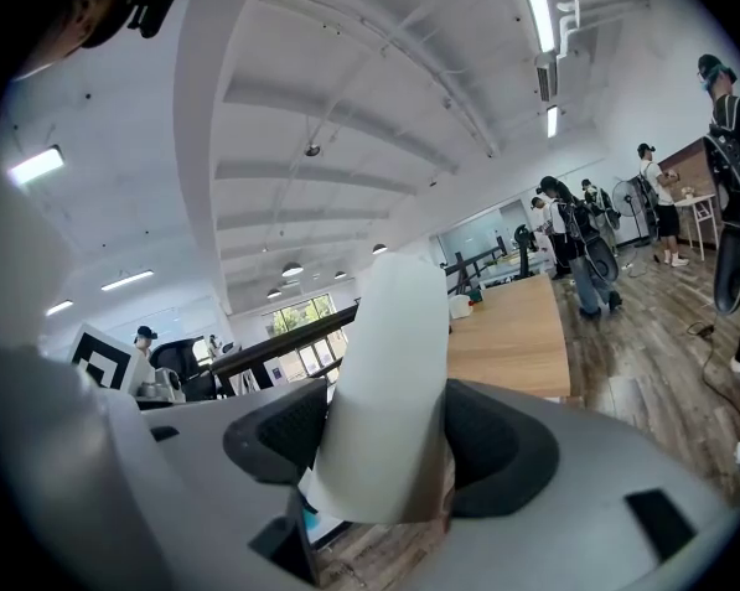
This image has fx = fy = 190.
What's the distance from my viewpoint to the spot at pixel (300,192)?
I'd say 3.94 m.
Which one's further back, the spot at pixel (239,170) or the spot at pixel (293,284)?
That's the spot at pixel (293,284).
which one is more distant the spot at pixel (460,145) or the spot at pixel (351,294)
I'd go with the spot at pixel (351,294).
For this photo, is the spot at pixel (387,304) or the spot at pixel (352,279) closer to the camera?
It looks like the spot at pixel (387,304) is nearer.
